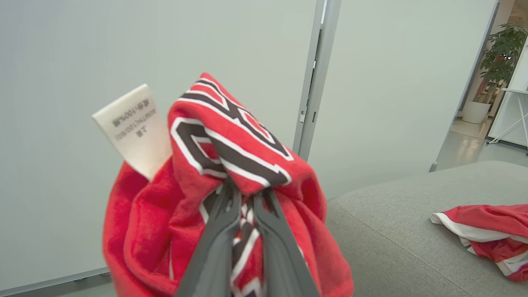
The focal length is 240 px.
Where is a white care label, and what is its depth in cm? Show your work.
Location: (132, 123)
Opposite edges: (118, 98), (161, 165)
Span in pixels = sqrt((161 - 118)^2 + (165 - 98)^2) = 80 px
Actual span ≈ 3.0 cm
Depth = focal length * actual span / span in pixels = 240 * 3.0 / 80 = 9.0 cm
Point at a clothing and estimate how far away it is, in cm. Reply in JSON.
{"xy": [224, 146], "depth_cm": 8.7}
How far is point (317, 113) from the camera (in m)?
0.793
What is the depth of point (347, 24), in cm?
71.7
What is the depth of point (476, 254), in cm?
39.8
